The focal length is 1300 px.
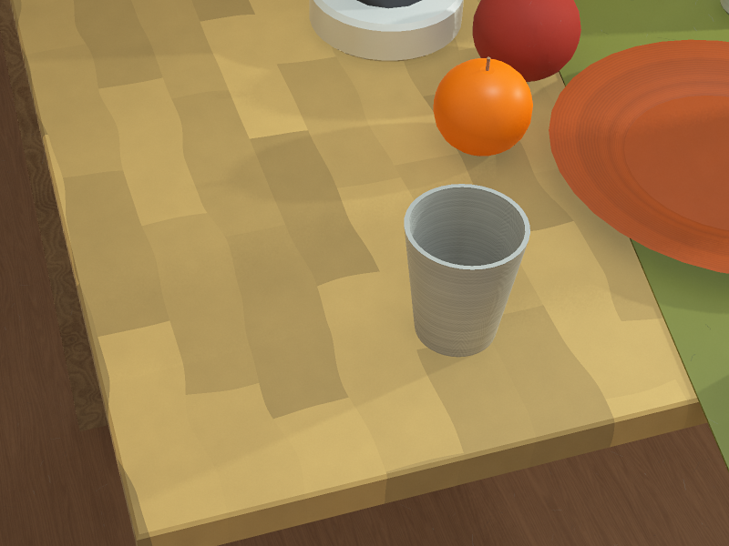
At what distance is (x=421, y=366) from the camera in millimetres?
802

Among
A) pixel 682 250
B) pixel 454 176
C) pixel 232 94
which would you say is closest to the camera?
pixel 682 250

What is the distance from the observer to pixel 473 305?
76.6cm

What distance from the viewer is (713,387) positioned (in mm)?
794

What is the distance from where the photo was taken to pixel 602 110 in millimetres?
970

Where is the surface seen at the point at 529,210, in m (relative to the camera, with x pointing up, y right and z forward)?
(0.043, 0.115, 0.907)

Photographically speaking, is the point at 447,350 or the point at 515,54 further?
the point at 515,54

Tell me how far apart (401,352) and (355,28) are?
1.019 ft

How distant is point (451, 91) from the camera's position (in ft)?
2.99

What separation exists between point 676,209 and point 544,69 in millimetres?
154

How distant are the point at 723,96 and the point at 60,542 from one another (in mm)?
1149

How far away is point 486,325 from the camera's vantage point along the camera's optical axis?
78.8 centimetres

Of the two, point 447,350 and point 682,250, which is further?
point 682,250

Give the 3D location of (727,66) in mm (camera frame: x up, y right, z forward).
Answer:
(160, 282, 1012)

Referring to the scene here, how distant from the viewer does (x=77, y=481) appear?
1.84 m

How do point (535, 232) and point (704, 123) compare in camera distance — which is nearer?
point (535, 232)

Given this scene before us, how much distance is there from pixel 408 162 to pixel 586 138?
0.13m

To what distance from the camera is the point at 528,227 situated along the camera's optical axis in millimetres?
765

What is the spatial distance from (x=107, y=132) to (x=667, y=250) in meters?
0.41

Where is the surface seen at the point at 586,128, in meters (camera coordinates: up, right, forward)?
(0.105, 0.162, 0.952)

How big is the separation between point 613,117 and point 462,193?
22.6 cm

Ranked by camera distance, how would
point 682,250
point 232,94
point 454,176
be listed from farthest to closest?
1. point 232,94
2. point 454,176
3. point 682,250

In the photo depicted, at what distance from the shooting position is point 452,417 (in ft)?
2.54
